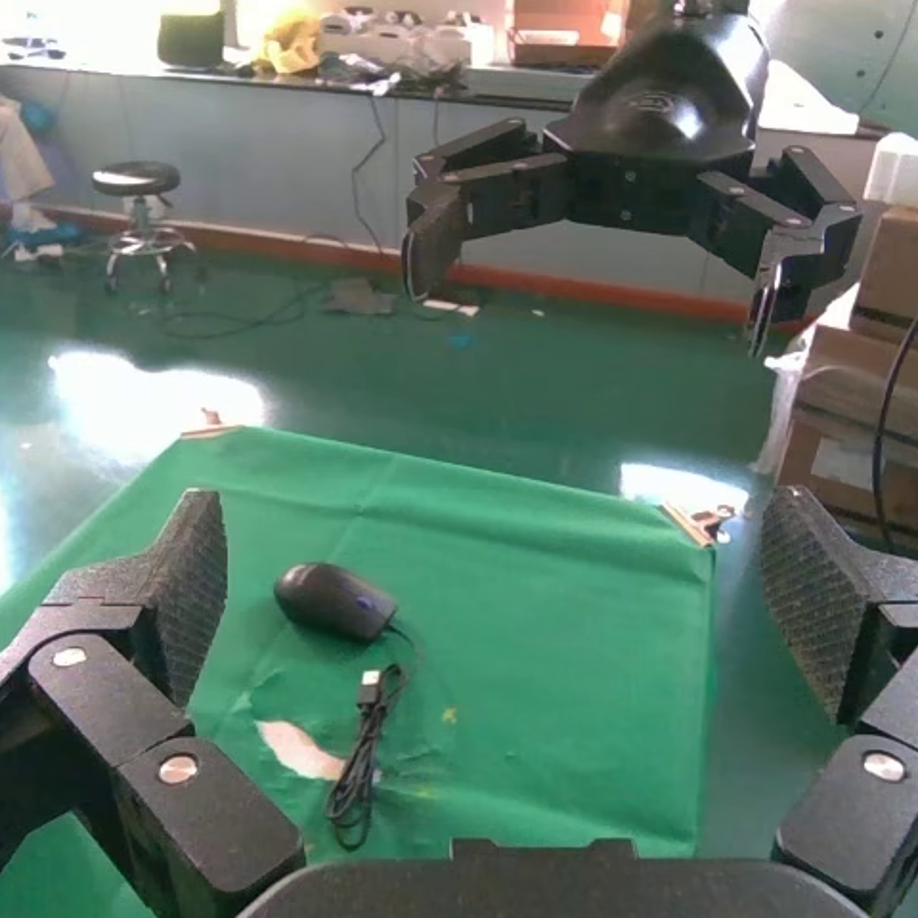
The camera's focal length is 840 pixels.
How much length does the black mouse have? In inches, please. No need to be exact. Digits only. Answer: 4
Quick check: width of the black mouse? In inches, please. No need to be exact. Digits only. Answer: 2
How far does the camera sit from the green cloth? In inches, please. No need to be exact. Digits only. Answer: 29
